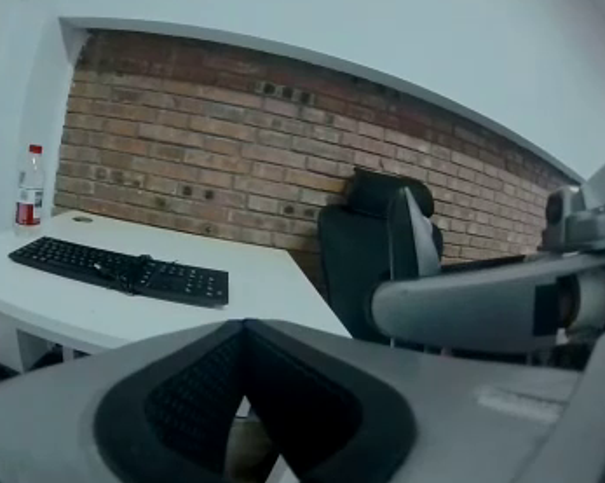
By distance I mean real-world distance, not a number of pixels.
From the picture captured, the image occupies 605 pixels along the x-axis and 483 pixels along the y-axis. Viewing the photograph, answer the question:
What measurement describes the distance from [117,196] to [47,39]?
1.934 ft

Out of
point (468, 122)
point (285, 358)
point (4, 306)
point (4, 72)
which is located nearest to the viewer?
point (285, 358)

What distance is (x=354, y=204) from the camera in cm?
88.2

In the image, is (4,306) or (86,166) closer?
(4,306)

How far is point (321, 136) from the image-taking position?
91.8 cm

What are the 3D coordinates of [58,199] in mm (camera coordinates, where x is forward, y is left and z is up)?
(681, 868, 123)

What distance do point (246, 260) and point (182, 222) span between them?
29.2 centimetres

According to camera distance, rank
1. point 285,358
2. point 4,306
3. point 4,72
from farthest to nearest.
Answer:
point 4,72 → point 4,306 → point 285,358

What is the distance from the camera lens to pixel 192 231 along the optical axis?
0.862m

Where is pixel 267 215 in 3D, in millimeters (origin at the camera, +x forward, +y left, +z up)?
(928, 121, 92)

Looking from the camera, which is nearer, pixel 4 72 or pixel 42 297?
pixel 42 297

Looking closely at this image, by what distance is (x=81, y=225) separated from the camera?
60.5 cm

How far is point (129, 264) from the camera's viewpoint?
0.455 meters

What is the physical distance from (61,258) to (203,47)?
0.806 metres

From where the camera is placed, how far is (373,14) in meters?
0.706

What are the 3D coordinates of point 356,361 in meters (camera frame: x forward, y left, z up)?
(0.079, -0.017, -0.036)

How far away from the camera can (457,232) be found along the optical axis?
3.998 ft

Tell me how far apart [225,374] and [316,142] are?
36.21 inches

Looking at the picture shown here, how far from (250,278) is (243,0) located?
812mm

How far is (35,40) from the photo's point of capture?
370mm

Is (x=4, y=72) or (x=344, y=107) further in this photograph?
(x=344, y=107)

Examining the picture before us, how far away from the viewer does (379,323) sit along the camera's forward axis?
0.374 ft

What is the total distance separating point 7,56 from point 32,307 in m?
0.799
